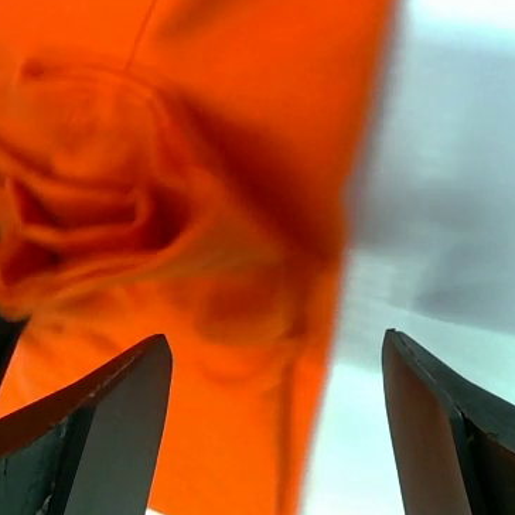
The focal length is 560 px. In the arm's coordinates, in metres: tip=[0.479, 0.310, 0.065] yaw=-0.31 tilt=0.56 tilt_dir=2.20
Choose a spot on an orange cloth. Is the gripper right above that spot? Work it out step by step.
Orange cloth: at (115, 109)
Where the gripper would land: (306, 305)
Offset right in the picture ≈ -0.050 m
Offset up in the picture ≈ 0.054 m
Picture right, in the arm's axes = (cos(yaw), sin(yaw)) = (cos(-0.31), sin(-0.31)) = (0.952, -0.305)
Picture up, in the arm's axes = (-sin(yaw), cos(yaw)) = (0.305, 0.952)
Move = offset right × picture right + offset up × picture up = -0.050 × (0.952, -0.305) + 0.054 × (0.305, 0.952) = (-0.031, 0.067) m
New position = tip + move = (0.479, 0.310) + (-0.031, 0.067) = (0.448, 0.377) m
Distance to move = √((-0.031)² + 0.067²) = 0.074 m
Lined up (within 0.02 m)? 0.074 ≥ 0.02, so no
